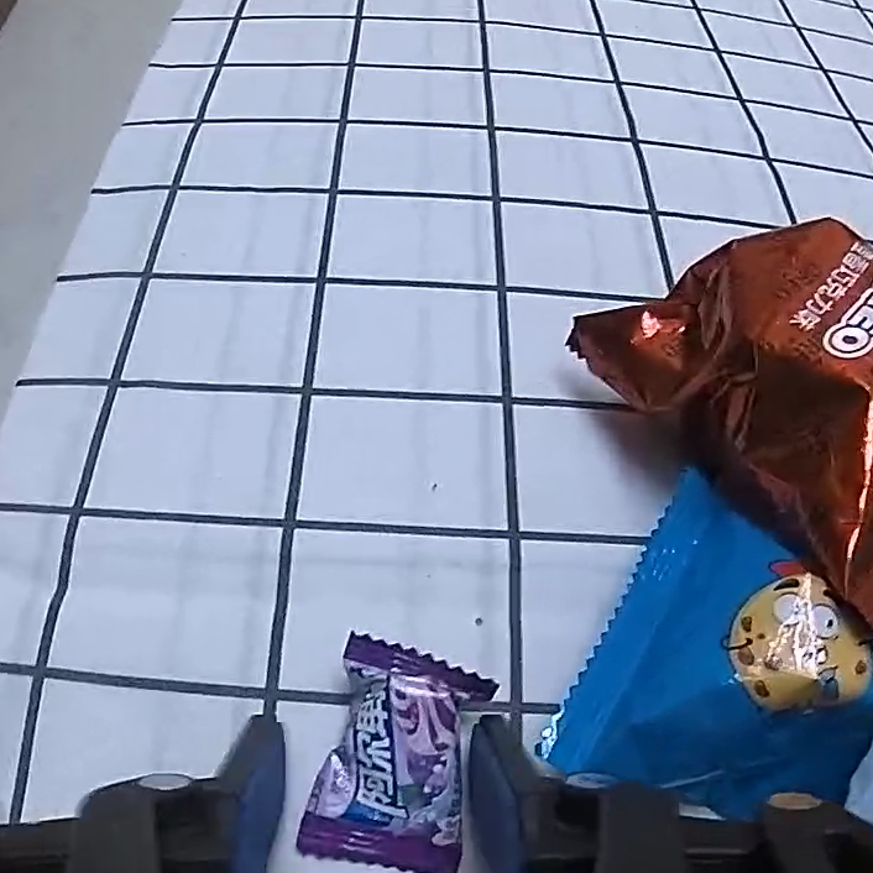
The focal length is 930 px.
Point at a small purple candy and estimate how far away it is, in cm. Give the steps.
Position in the image: (393, 763)
Edges: (375, 865), (427, 655)
Span in the image = √((427 − 375)² + (865 − 655)²) = 216 px
Actual span ≈ 3.9 cm
Depth = focal length × actual span ÷ span in the image = 930 × 3.9 ÷ 216 = 16.8 cm
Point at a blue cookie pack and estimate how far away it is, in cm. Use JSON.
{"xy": [709, 684], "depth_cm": 14.5}
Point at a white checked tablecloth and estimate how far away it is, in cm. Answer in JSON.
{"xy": [447, 126], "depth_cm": 27.9}
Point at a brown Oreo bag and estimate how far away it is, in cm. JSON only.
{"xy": [845, 387], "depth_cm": 15.4}
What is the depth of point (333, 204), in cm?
25.6
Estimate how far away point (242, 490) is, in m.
0.203
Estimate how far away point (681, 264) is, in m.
0.246
